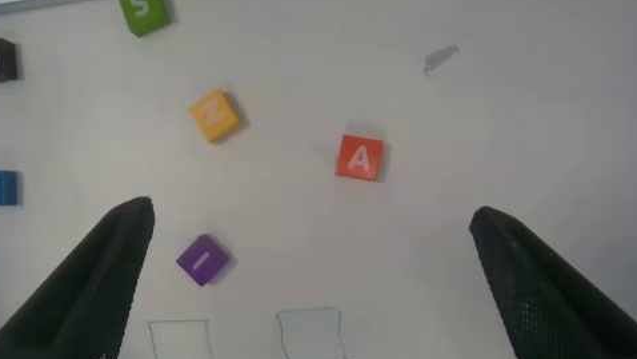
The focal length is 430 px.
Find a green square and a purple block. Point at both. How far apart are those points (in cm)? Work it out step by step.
Green square: at (152, 22), depth ≈ 33.0 cm
Purple block: at (203, 259), depth ≈ 33.9 cm
Offset across the image ≈ 18.6 cm
Depth offset = 33.9 - 33.0 = 0.9 cm
Distance = √(offset across the image² + depth offset²) = √(18.6² + 0.9²) = 18.6 cm
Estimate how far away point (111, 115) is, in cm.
35.5
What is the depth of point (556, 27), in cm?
30.4
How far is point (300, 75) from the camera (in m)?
0.332
